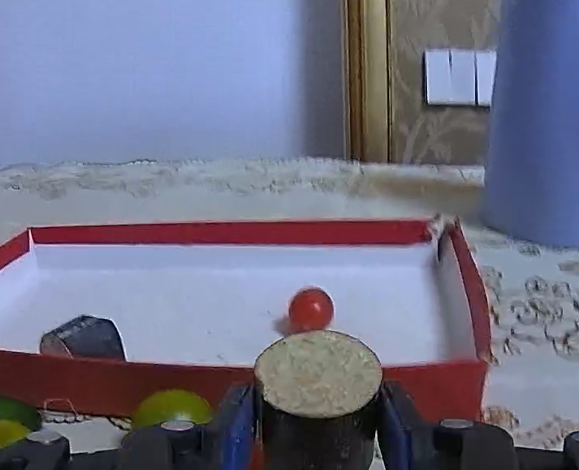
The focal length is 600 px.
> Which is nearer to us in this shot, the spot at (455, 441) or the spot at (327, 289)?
the spot at (455, 441)
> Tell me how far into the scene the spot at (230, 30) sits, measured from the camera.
42.3 inches
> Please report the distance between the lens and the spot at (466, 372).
9.5 inches
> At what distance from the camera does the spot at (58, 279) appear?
17.2 inches
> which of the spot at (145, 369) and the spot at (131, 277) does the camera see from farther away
the spot at (131, 277)
